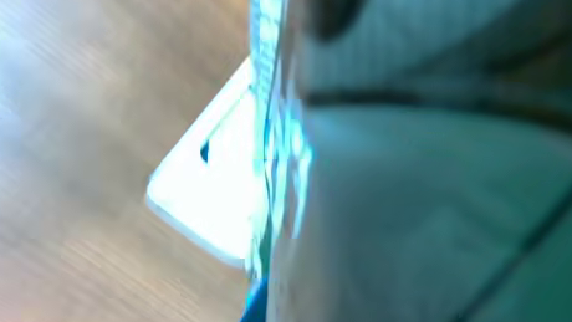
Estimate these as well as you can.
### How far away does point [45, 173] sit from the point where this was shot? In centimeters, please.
27.8

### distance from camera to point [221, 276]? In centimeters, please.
31.6

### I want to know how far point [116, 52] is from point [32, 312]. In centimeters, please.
19.0

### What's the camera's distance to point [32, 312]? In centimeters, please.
26.0

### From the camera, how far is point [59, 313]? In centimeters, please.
26.6

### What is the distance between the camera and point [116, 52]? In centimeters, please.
31.4

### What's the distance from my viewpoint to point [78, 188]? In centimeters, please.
28.4

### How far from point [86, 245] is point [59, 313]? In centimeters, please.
4.4

